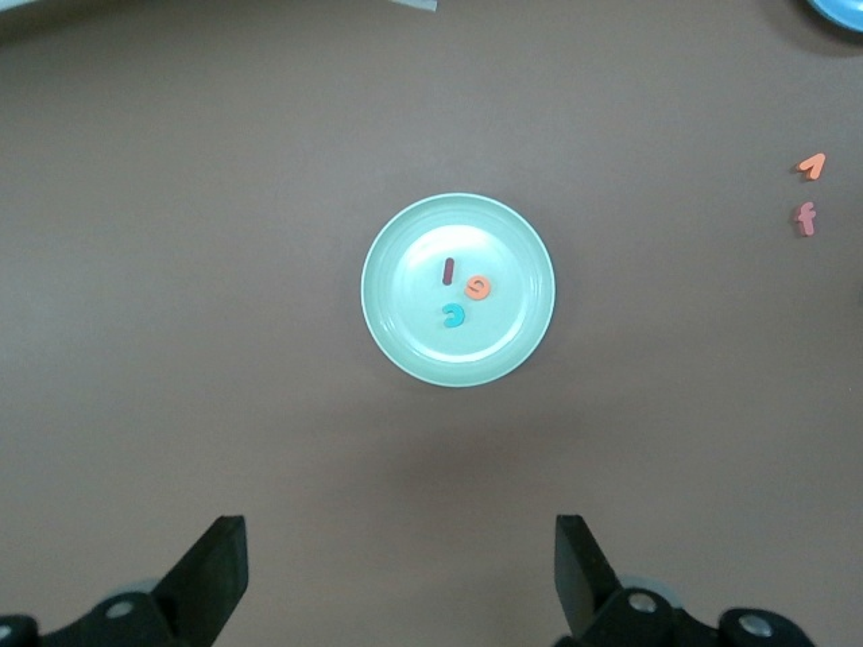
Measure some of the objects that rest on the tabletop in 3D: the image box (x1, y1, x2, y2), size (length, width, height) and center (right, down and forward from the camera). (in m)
blue plate: [361, 194, 556, 387], [0.193, 0.190, 0.020], [0.027, -0.032, 0.545] m

